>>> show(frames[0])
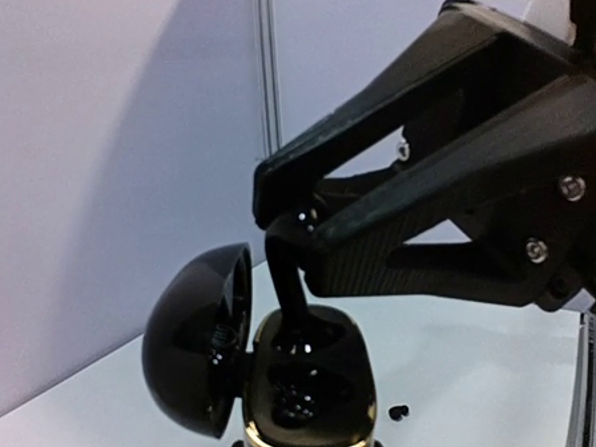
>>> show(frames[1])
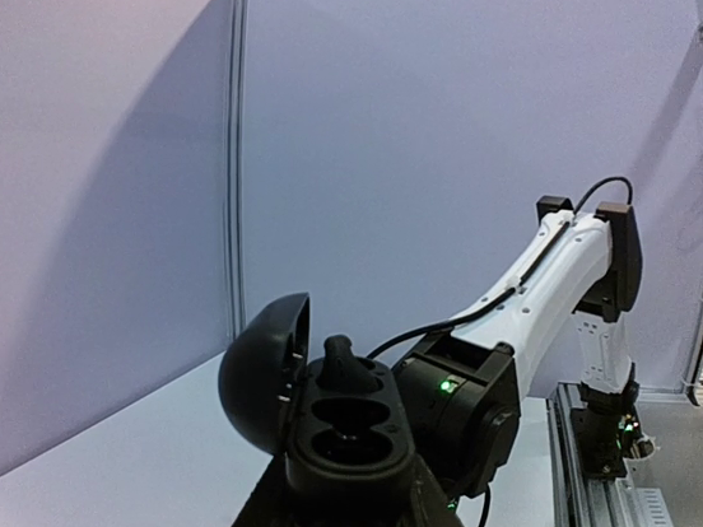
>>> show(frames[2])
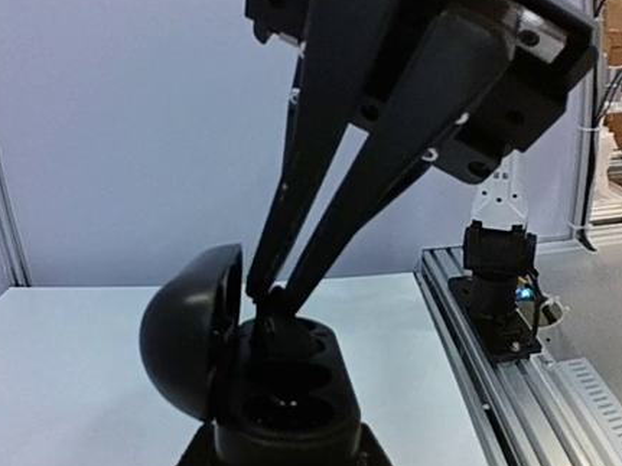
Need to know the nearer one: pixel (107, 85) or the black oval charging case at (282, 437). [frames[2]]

The black oval charging case at (282, 437)

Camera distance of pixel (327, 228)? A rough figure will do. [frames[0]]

0.08 meters

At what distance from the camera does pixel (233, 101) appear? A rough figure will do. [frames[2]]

0.72 meters

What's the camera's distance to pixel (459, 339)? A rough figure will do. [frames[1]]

0.27 meters

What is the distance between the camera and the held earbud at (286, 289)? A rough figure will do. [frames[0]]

0.09 meters

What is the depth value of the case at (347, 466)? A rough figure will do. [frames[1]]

0.07 meters

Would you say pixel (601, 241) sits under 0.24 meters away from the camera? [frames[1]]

No

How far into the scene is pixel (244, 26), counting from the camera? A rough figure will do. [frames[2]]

0.68 meters

